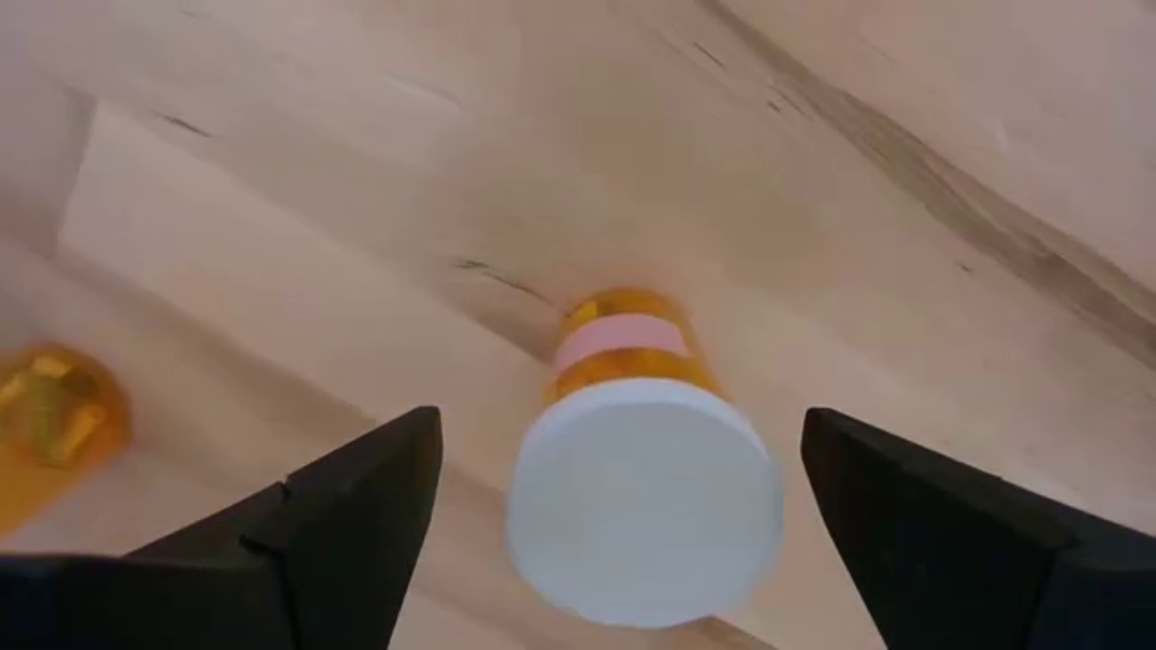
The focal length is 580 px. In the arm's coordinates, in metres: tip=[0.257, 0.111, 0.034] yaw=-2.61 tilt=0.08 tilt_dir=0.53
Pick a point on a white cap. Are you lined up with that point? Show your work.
White cap: pixel (643, 524)
Spot straight below the gripper: (631, 428)
Gap right in the image ≈ 0.002 m
Gap up in the image ≈ -0.005 m
Image right, in the arm's axes = (cos(yaw), sin(yaw)) = (cos(-2.61), sin(-2.61)) = (-0.862, -0.507)
Image up, in the arm's axes = (-sin(yaw), cos(yaw)) = (0.507, -0.862)
Move = gap right × image right + gap up × image up = 0.002 × (-0.862, -0.507) + (-0.005) × (0.507, -0.862) = (-0.004, 0.003) m
New position = tip + move = (0.257, 0.111) + (-0.004, 0.003) = (0.253, 0.114) m
Distance to move = √((-0.004)² + 0.003²) = 0.005 m
Lined up (within 0.02 m)? 0.005 < 0.02, so yes
